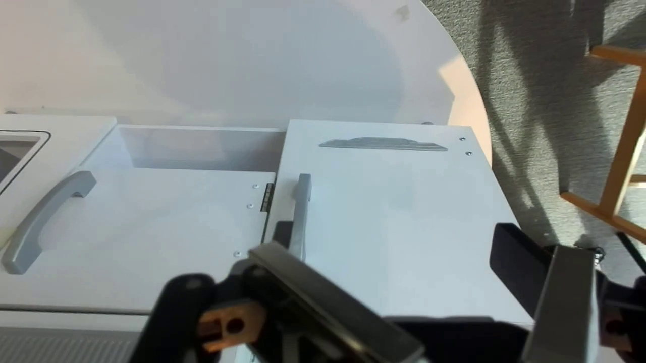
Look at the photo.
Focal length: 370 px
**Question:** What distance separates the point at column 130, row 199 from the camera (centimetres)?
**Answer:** 40.7 centimeters

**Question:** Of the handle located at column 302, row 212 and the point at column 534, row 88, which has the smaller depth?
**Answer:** the handle located at column 302, row 212

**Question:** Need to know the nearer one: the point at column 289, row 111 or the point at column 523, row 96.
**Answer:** the point at column 289, row 111

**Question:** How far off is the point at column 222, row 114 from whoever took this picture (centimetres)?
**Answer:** 59.5 centimeters

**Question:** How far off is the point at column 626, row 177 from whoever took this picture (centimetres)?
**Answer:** 120.3 centimeters

